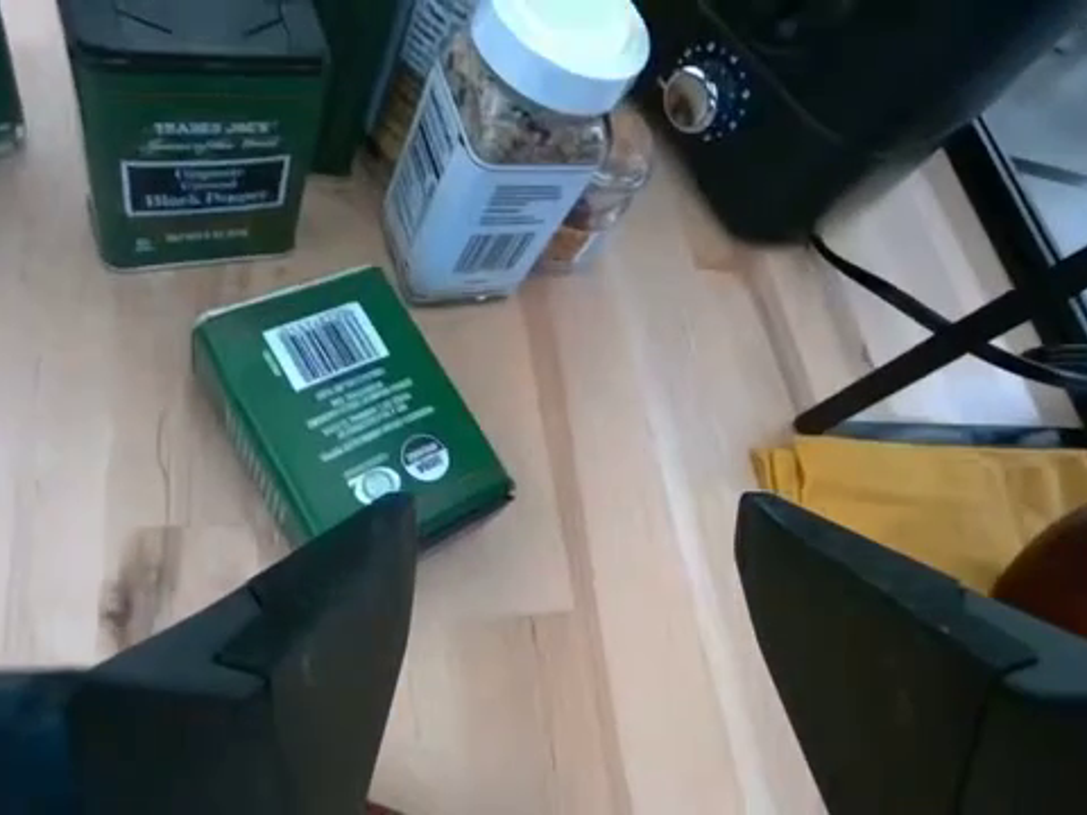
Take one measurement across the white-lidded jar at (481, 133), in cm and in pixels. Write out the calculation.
Real size ≈ 5.3 cm
Edge pixels: (420, 107), (591, 180)
Size in the image = √((591 − 420)² + (180 − 107)²) = 186 px
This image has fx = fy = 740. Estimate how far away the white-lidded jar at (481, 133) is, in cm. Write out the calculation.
Distance from the camera = focal length × real size / size in the image = 740 × 5.3 / 186 = 21.1 cm
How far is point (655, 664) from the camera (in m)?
0.23
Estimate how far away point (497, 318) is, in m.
0.27
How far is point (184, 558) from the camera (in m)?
0.19
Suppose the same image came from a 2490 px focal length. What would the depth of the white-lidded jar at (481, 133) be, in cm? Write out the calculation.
Distance from the camera = focal length × real size / size in the image = 2490 × 5.3 / 186 = 71.0 cm
